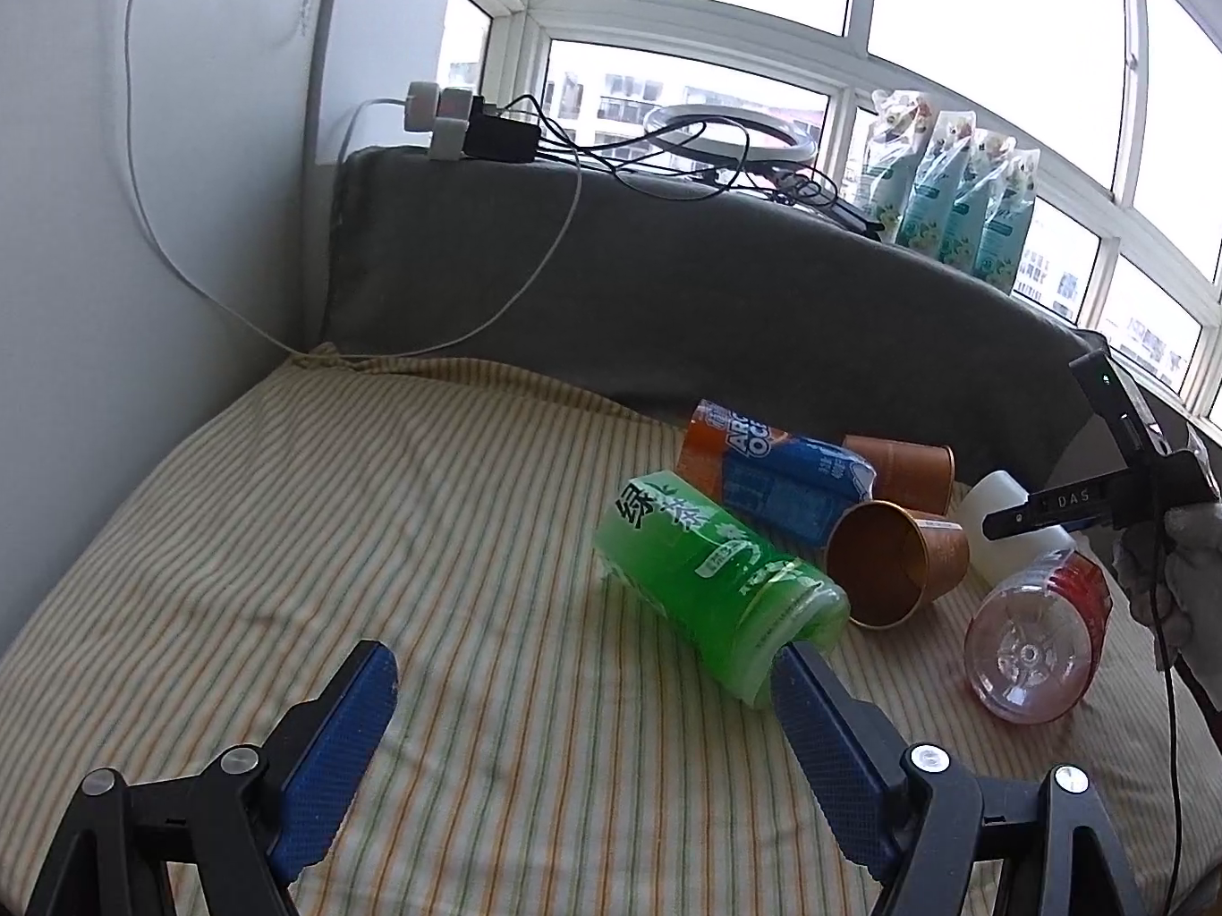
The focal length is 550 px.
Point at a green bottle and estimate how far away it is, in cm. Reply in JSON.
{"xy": [736, 596], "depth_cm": 21.2}
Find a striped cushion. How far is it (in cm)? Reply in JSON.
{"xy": [577, 842], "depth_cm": 16.7}
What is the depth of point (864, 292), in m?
0.42
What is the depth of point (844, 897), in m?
0.15
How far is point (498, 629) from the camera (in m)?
0.25
